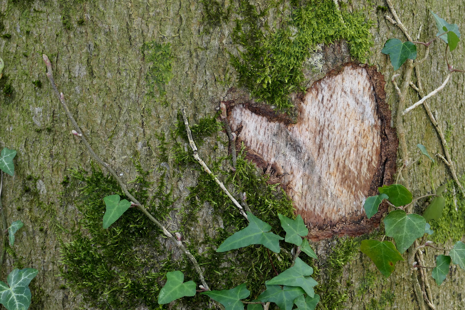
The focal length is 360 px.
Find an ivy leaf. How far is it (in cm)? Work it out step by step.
Location: (252, 236)
Opposite edges: (218, 246), (284, 238)
Size in pixels = √((284 - 218)² + (246 - 238)²) = 66 px
True size ≈ 5.5 cm
Depth = focal length × true size / size in pixels = 360 × 5.5 / 66 = 30.0 cm
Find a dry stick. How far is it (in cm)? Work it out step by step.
Location: (118, 178)
Opposite edges: (42, 56), (207, 290)
Size in pixels = √((207 - 42)² + (290 - 56)²) = 286 px
True size ≈ 25.1 cm
Depth = focal length × true size / size in pixels = 360 × 25.1 / 286 = 31.6 cm
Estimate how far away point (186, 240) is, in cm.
31.9
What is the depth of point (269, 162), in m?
0.33
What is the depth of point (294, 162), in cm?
33.1
